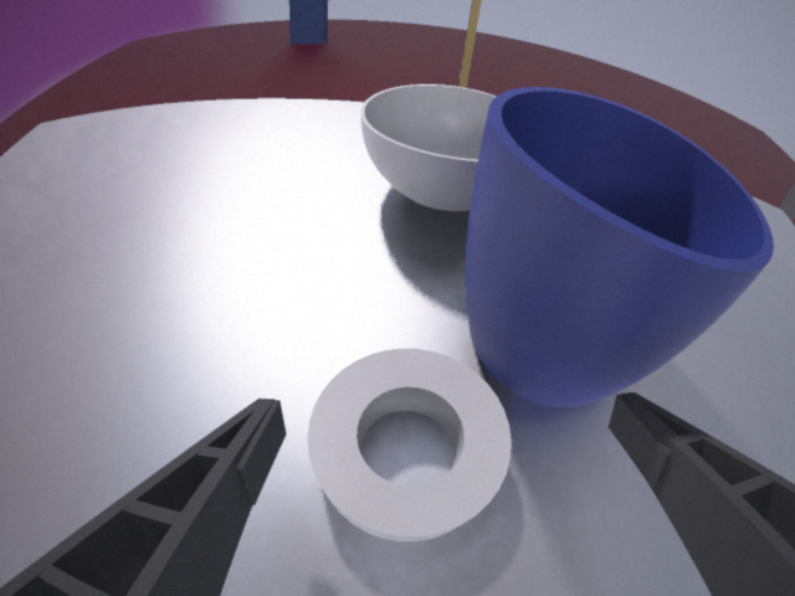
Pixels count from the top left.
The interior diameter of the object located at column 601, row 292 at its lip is 8.9 cm.
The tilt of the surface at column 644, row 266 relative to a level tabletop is 89°.
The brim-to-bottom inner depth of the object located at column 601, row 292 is 8.6 cm.
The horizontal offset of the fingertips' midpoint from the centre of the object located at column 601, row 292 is 8.0 cm.
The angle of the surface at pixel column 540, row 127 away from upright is 2°.
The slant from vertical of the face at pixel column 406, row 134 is 35°.
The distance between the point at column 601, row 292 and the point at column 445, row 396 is 6.0 cm.
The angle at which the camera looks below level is 50°.
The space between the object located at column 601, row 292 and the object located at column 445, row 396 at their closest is 1.0 cm.
